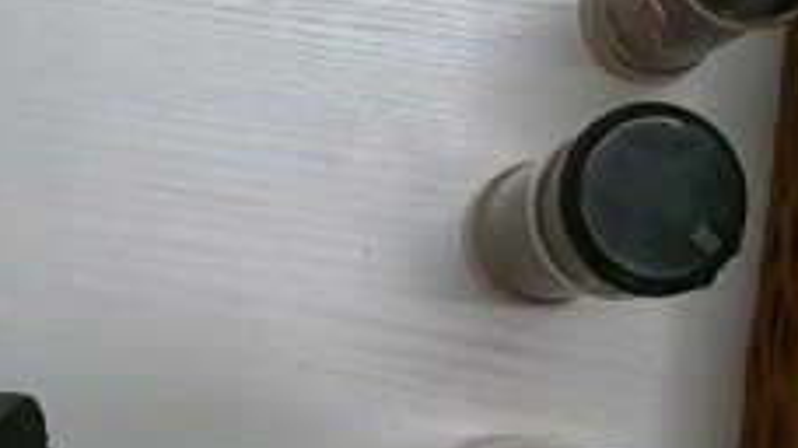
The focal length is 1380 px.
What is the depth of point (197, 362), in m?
0.365
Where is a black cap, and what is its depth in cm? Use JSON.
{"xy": [652, 194], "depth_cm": 28.2}
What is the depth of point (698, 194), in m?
0.284
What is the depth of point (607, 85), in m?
0.393
